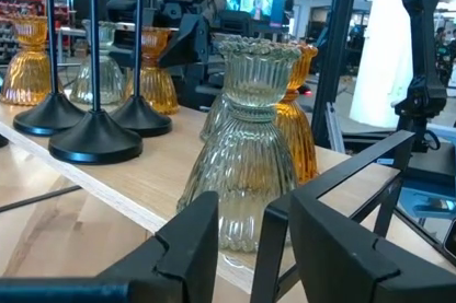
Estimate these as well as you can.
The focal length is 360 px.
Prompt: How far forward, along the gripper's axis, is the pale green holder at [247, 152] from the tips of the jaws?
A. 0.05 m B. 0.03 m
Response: A

